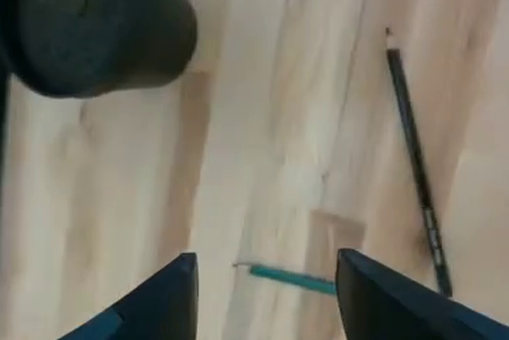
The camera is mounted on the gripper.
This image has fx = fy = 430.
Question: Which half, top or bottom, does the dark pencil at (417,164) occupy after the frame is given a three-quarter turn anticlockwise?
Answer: bottom

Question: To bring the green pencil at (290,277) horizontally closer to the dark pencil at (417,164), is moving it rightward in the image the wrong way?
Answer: no

